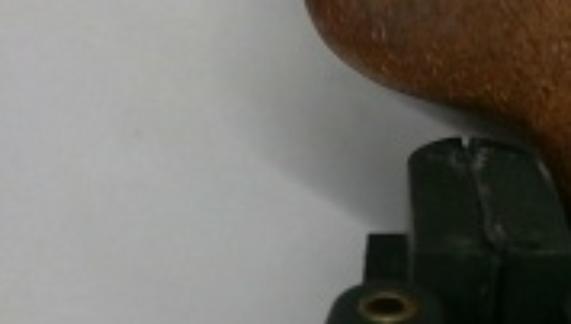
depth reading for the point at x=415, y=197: 0.08 meters
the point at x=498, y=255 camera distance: 0.07 meters
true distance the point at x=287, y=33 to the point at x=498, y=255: 0.08 meters
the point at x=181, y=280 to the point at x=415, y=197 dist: 0.06 meters
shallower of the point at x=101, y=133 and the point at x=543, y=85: The point at x=543, y=85
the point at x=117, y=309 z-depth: 0.13 meters
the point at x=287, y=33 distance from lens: 0.14 meters
